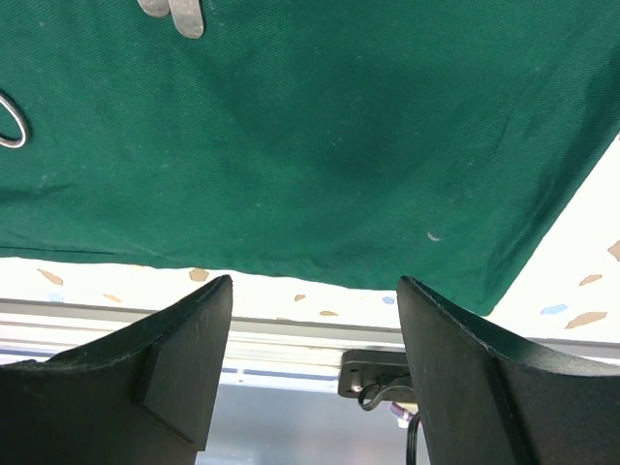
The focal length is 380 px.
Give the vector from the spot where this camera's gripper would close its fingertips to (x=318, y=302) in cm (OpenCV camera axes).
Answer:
(0.2, 2.4, 9.8)

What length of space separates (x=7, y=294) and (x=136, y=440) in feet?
0.886

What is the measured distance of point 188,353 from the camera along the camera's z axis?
0.098 meters

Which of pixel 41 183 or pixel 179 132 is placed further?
pixel 41 183

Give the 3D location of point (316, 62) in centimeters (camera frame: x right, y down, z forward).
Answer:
(-0.1, -6.2, 13.3)

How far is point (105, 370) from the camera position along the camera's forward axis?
6.1 centimetres

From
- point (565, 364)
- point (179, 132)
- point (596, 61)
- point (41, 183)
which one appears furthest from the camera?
point (41, 183)

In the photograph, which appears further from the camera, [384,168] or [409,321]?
[384,168]

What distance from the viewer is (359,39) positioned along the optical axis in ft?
0.415

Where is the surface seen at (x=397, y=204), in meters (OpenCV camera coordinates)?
(0.037, -0.015, 0.175)

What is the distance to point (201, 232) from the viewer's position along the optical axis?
0.198 meters

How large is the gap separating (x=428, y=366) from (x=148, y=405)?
73 millimetres

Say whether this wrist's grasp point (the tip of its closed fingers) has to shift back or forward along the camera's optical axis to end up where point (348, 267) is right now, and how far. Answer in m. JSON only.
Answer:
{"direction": "forward", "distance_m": 0.062}

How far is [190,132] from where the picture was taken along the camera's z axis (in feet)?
0.514

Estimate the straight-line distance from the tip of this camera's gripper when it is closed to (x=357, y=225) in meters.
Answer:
0.049

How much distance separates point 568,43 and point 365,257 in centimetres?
12.3

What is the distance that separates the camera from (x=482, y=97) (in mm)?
137

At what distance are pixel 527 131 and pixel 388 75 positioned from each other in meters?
0.058

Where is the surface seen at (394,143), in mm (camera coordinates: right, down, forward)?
(31, -38, 154)

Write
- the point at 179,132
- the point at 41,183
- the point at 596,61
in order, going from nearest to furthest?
the point at 596,61 < the point at 179,132 < the point at 41,183

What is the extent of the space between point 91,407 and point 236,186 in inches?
5.02

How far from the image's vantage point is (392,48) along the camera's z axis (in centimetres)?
12.8

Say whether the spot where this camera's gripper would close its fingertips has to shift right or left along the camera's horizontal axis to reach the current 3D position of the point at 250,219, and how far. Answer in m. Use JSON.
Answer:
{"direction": "left", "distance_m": 0.032}

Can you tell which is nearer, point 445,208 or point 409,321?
point 409,321

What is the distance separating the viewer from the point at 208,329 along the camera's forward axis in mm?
116

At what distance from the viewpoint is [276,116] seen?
0.489ft

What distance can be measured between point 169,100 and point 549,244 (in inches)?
7.54
